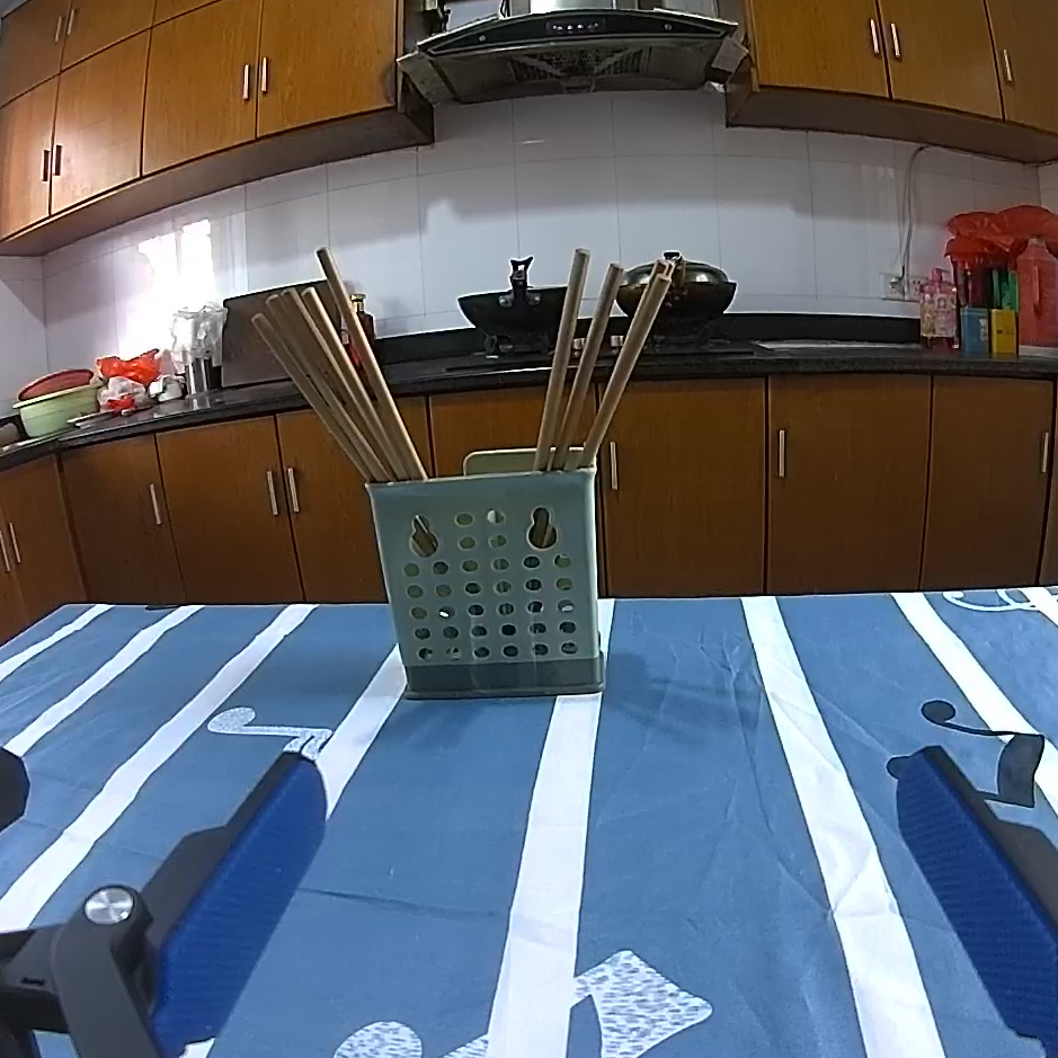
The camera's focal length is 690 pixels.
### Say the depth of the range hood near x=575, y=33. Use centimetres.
The camera is 132.2 centimetres from the range hood near x=575, y=33.

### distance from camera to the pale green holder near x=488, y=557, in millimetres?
Close to 401 millimetres.

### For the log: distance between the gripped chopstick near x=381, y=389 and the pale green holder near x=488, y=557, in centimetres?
My estimate is 11.5 centimetres.

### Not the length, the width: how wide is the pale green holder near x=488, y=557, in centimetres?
Probably around 12.8 centimetres.

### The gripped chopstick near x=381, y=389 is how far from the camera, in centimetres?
Roughly 35.0 centimetres from the viewpoint.

